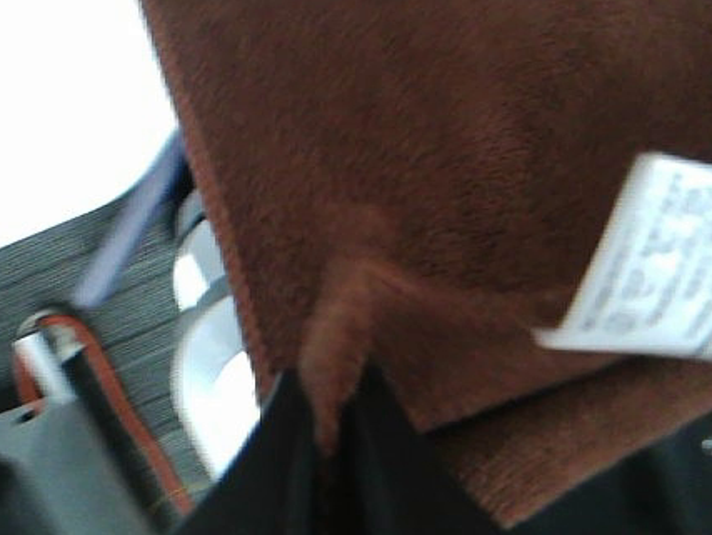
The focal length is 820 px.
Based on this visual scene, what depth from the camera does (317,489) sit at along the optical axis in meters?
0.093

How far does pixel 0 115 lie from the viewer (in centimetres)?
26.1

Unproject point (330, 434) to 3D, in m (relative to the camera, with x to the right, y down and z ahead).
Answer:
(-0.003, 0.021, 0.104)

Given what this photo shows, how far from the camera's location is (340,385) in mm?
110

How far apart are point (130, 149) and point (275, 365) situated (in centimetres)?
15.9

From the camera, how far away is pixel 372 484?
3.43 inches

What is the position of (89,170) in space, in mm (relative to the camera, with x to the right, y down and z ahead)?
(-90, -32, 272)

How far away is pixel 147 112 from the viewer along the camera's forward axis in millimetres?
268

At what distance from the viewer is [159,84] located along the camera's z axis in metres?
0.266

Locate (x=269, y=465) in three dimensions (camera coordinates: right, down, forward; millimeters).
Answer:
(-9, 21, 90)

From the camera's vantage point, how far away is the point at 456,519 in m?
0.081

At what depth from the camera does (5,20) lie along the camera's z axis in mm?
251

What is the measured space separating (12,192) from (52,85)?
1.52 inches

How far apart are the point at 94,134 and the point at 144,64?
29 millimetres

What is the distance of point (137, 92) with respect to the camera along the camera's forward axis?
266 millimetres
